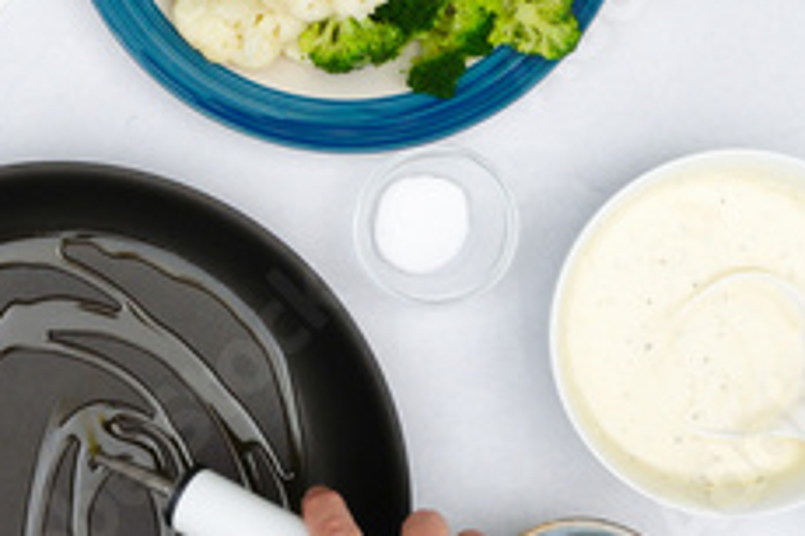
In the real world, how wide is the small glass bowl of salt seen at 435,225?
0.072 meters
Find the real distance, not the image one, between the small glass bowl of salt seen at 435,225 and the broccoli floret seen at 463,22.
0.091 meters
